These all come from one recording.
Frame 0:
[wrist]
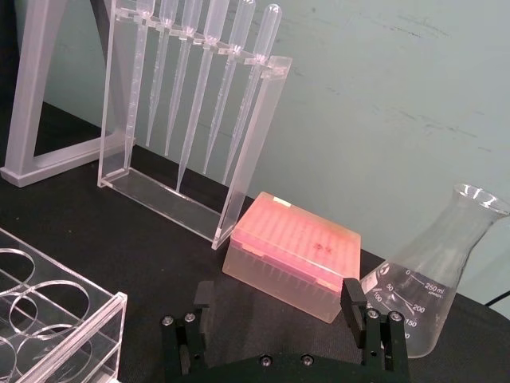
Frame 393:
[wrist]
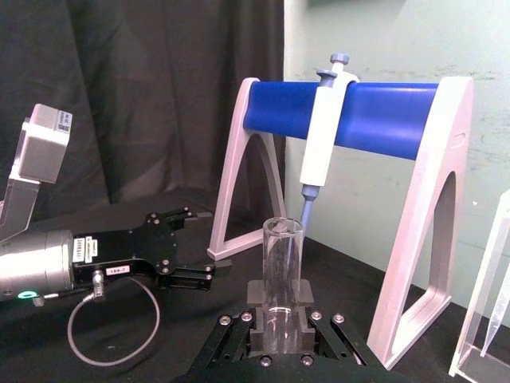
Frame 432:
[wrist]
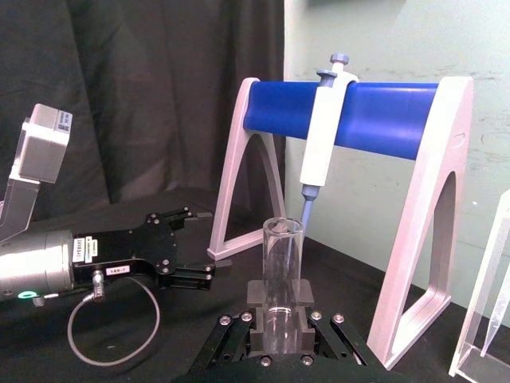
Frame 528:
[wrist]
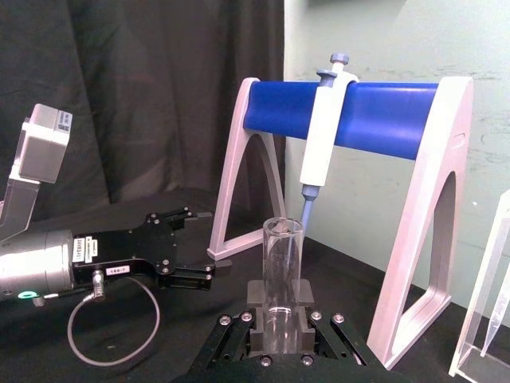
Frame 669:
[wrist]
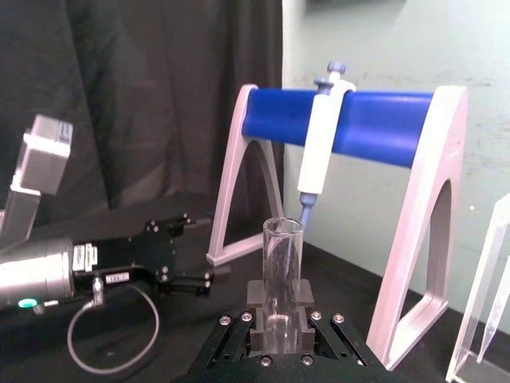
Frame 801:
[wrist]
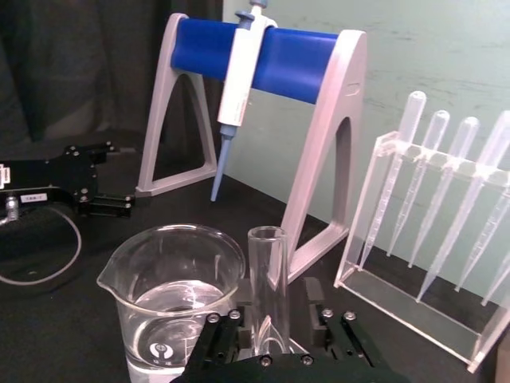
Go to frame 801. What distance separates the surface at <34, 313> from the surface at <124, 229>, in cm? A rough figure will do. 15cm
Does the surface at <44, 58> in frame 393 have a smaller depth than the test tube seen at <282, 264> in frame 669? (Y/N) N
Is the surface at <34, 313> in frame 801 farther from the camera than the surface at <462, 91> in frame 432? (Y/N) Y
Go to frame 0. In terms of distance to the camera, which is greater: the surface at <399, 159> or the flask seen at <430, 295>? the surface at <399, 159>
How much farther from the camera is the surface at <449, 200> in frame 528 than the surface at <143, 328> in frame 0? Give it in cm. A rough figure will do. 8cm
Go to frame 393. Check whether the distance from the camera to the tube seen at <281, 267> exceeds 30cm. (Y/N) N
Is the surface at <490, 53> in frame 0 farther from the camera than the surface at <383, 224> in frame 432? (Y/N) N
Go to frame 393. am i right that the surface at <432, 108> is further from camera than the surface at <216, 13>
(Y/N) N
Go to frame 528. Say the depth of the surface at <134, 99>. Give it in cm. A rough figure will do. 69cm
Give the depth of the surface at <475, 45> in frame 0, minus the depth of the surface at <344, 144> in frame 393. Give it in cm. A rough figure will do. 18cm
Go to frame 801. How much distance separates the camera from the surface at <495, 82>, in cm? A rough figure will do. 54cm
